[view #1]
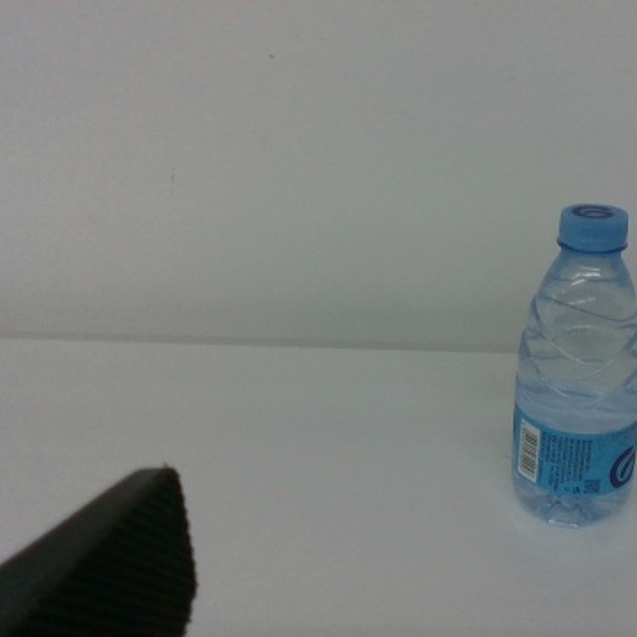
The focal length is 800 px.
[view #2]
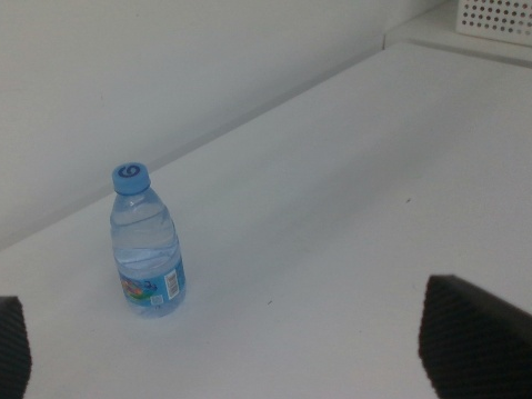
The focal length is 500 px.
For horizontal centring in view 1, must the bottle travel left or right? Left.
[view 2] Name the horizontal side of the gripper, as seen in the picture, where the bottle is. Left.
